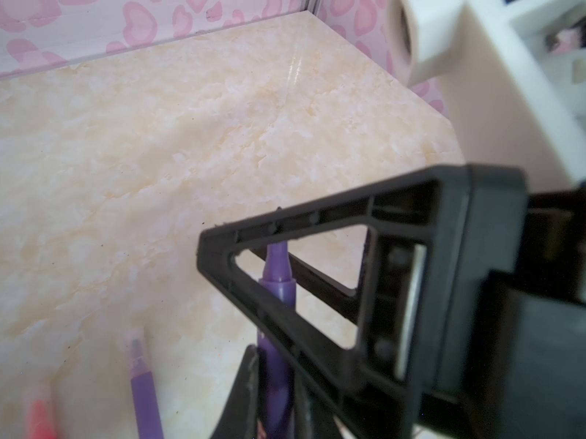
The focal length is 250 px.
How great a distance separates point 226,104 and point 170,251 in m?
0.231

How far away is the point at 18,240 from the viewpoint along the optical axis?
0.212 m

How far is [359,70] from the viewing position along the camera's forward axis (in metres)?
0.509

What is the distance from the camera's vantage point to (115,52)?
379 mm

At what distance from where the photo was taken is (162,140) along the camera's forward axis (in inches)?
12.04

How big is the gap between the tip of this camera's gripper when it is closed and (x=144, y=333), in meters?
0.173

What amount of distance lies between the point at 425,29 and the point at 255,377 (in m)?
0.112

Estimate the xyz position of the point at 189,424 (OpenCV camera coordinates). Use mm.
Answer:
(-81, 151, 188)

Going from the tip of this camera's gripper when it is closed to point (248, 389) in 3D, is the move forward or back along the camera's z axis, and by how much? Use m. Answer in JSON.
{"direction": "back", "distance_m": 0.028}

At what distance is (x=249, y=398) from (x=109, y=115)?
1.224ft

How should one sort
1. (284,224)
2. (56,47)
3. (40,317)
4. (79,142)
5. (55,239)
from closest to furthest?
(284,224), (40,317), (55,239), (79,142), (56,47)

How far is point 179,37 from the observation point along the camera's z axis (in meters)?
0.445

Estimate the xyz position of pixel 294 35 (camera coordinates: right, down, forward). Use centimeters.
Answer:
(0.1, -36.0, 51.3)

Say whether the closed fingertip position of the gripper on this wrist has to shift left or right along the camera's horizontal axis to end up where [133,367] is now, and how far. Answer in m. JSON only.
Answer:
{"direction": "left", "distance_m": 0.123}

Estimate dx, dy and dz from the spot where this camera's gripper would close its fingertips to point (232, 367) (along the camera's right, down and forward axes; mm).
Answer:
(-46, 71, 119)

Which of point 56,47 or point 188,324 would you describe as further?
point 56,47

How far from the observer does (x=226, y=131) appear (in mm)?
341

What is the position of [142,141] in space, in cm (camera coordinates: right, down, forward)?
(-19.2, -9.3, 29.8)

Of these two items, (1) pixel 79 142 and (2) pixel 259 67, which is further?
(2) pixel 259 67

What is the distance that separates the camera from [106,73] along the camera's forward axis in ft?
1.102

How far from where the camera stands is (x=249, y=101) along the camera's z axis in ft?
1.252

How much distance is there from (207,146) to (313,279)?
258 millimetres

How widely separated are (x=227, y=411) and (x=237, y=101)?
38.8 cm

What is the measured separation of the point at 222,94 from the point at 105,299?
306 millimetres

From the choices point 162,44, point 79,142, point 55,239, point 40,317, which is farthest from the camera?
point 162,44

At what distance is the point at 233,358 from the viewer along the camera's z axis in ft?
0.709

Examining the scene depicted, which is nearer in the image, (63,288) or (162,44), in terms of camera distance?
(63,288)
